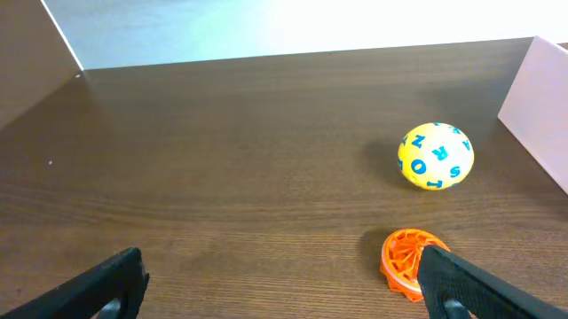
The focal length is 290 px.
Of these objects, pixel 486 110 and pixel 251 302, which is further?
pixel 486 110

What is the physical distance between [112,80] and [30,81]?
0.137 m

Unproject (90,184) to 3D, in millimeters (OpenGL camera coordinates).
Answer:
(-243, -30, -356)

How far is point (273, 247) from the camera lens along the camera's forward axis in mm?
262

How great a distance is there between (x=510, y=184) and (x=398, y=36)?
374 mm

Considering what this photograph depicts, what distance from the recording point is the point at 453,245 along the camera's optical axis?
24.4 cm

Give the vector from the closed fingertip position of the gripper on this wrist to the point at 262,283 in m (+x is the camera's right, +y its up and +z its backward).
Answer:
(-0.019, -0.068, -0.143)

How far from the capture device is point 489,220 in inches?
10.17

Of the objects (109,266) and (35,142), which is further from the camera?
(35,142)

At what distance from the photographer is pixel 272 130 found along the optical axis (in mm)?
398

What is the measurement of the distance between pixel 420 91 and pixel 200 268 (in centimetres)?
38.5

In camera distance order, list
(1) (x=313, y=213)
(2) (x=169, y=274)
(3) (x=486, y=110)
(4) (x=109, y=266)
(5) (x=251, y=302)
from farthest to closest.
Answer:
(3) (x=486, y=110) > (1) (x=313, y=213) > (2) (x=169, y=274) > (5) (x=251, y=302) > (4) (x=109, y=266)

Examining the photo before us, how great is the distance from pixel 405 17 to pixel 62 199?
1.994 feet

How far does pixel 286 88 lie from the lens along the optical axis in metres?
0.485

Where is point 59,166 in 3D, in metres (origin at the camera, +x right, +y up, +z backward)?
(-0.311, -0.008, -0.393)

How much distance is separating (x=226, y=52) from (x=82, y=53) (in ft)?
1.087

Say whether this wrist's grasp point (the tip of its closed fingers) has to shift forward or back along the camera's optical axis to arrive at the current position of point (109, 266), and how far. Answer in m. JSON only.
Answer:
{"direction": "back", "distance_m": 0.017}

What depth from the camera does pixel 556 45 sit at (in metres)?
0.275

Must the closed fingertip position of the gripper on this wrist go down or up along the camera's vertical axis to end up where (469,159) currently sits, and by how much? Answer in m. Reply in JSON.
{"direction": "up", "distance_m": 0.034}

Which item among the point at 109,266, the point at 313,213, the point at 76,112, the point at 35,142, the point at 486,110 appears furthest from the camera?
the point at 76,112

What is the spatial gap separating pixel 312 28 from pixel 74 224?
1.628 ft

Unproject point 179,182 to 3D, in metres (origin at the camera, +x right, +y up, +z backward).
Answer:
(-0.126, -0.026, -0.341)

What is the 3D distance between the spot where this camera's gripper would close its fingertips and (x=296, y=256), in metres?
0.166

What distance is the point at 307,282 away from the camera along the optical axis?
0.235m

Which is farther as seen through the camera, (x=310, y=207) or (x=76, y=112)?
(x=76, y=112)

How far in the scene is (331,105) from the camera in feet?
1.410

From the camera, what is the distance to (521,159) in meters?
0.308
